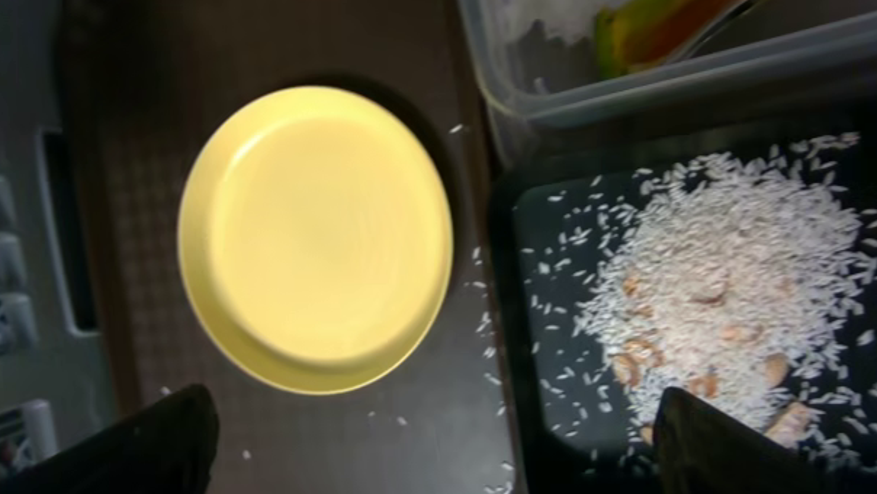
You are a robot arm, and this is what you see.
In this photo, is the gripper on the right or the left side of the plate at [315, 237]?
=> Right.
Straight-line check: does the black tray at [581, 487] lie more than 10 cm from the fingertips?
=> Yes.
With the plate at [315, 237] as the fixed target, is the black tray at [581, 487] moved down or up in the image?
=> Up.
